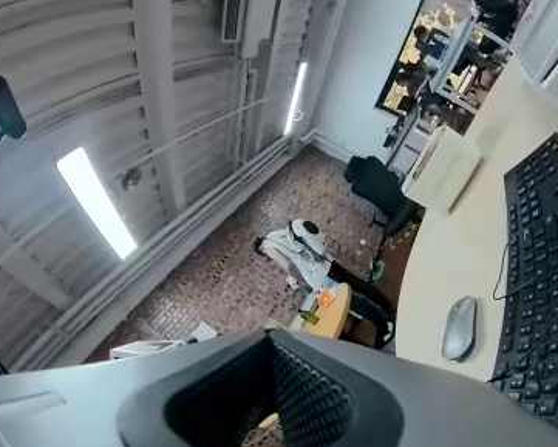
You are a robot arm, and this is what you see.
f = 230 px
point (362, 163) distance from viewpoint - 2.54 metres
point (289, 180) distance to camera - 4.22 metres
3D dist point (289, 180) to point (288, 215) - 0.87 metres
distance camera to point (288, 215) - 3.67 metres
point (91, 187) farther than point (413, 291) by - 0.69 metres
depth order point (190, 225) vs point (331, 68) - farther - point (331, 68)
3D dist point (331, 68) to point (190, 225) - 3.71 metres
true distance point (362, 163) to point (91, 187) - 2.54 metres
